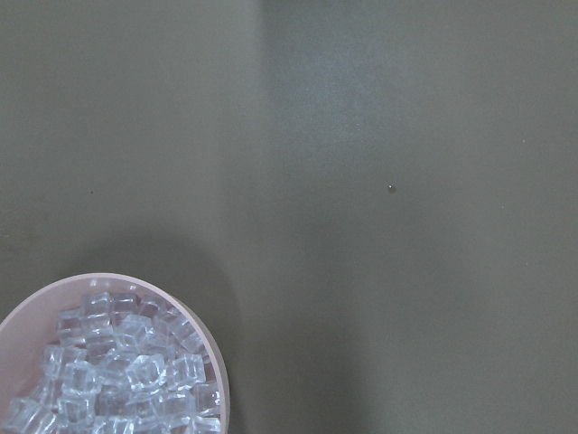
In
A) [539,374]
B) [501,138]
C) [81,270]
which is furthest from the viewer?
[81,270]

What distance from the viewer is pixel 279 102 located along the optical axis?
16.57 inches

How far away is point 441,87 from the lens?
0.40 m

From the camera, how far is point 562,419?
1.106 ft

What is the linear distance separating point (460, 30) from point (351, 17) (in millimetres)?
107

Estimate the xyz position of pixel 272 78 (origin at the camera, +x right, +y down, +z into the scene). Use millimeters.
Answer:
(-18, -140, 427)

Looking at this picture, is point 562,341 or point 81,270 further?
point 81,270

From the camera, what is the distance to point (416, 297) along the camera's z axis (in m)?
0.37

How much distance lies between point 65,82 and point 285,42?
0.25 meters

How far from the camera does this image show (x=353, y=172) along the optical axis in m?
0.40

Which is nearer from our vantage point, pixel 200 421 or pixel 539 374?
pixel 200 421

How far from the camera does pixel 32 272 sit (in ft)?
1.40

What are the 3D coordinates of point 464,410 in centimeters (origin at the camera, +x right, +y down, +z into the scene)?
(14.6, 16.3, 34.9)

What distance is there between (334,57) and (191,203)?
20.6 cm

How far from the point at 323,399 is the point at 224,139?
26.2 cm

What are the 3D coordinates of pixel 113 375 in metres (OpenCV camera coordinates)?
(-0.141, 0.127, 0.332)

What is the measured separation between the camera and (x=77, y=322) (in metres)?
0.35

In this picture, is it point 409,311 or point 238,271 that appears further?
point 238,271

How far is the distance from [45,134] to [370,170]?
1.149 feet

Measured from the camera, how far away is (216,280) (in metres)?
0.40

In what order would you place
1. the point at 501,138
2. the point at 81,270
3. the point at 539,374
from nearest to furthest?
the point at 539,374 < the point at 501,138 < the point at 81,270

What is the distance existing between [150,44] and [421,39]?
11.22 inches

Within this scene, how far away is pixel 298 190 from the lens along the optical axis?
0.40 m
